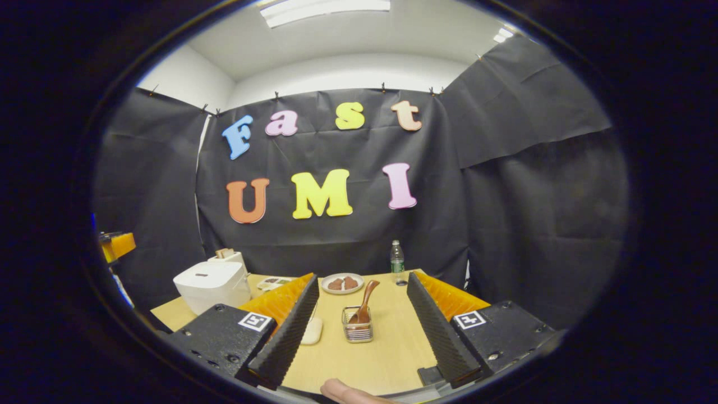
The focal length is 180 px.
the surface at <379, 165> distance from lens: 1.109 m
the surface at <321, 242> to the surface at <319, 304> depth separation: 0.430 m
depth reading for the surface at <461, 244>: 1.036 m
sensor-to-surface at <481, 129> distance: 0.815 m
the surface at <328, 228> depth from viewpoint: 1.055 m
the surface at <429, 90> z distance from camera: 1.209 m
